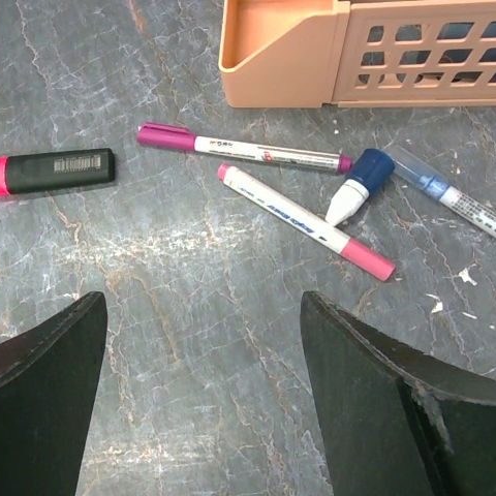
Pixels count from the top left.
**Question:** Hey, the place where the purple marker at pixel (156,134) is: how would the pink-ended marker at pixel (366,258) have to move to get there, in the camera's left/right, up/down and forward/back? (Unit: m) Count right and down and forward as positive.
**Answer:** -0.127, -0.082, 0.037

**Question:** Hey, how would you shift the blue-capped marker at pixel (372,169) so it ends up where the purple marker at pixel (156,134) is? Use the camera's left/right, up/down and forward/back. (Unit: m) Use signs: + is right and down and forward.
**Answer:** -0.132, -0.030, 0.035

